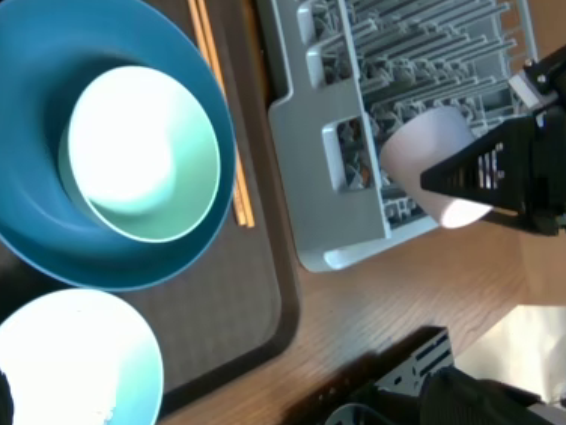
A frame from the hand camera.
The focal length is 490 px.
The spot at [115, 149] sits 13.7 inches from the camera.
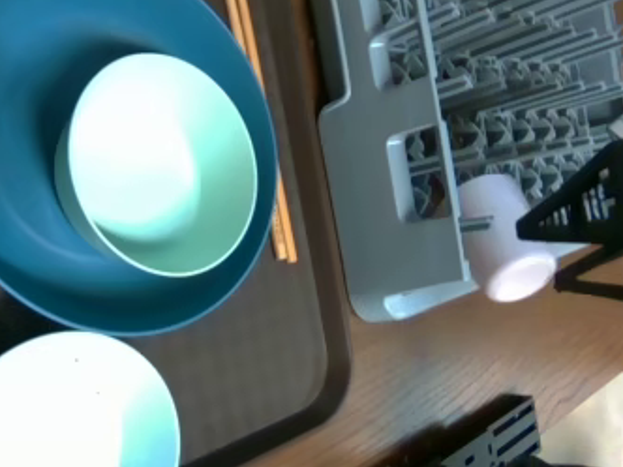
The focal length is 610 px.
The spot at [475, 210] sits 18.3 inches from the camera.
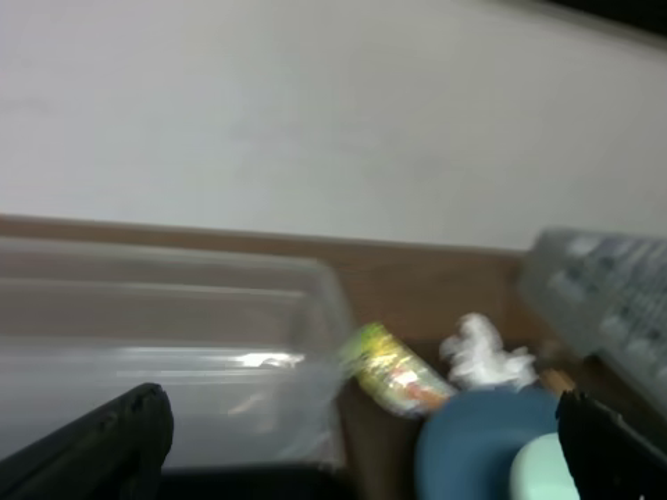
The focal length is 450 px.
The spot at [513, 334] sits 21.0 inches from the camera.
